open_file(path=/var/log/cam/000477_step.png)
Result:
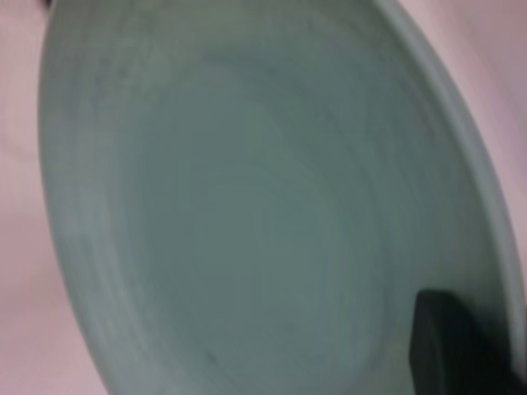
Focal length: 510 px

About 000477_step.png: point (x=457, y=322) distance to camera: 11 cm
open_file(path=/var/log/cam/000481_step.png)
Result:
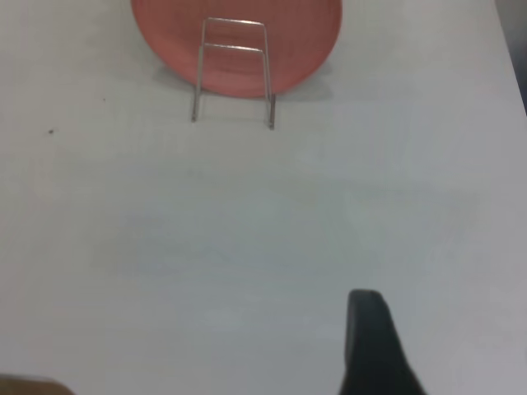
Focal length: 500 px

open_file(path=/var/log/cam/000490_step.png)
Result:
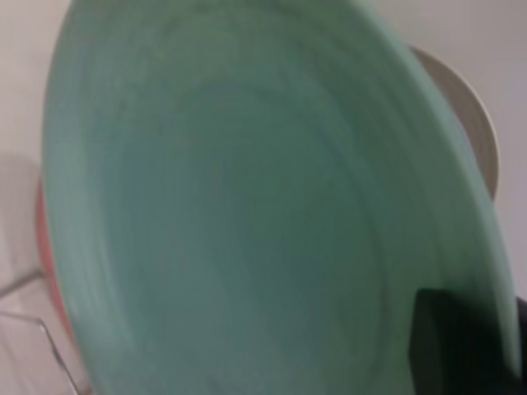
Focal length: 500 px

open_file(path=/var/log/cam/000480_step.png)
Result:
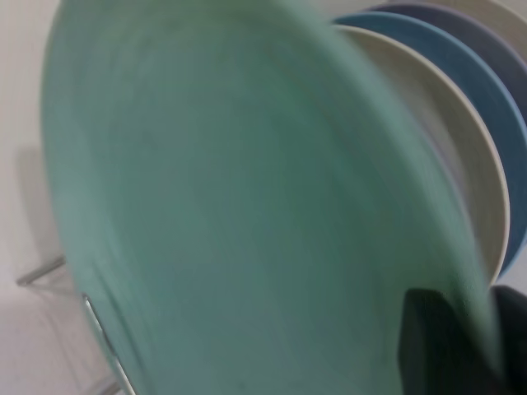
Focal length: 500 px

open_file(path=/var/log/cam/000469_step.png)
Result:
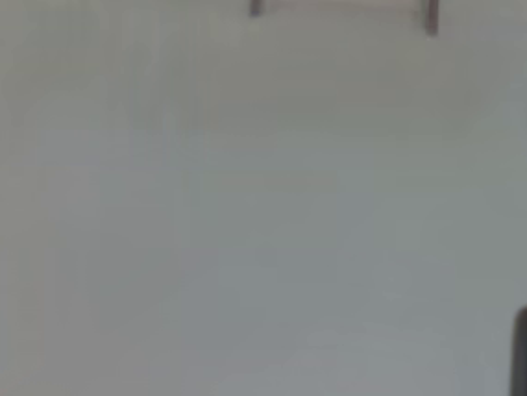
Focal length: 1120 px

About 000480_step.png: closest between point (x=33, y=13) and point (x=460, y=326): Point (x=460, y=326)
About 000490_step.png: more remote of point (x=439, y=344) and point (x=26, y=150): Point (x=26, y=150)
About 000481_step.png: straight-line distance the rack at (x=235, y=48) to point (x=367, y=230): 24 cm
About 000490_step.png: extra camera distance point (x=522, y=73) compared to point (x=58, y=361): 11 cm
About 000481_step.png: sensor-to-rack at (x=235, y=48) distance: 54 cm
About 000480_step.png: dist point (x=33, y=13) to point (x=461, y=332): 33 cm
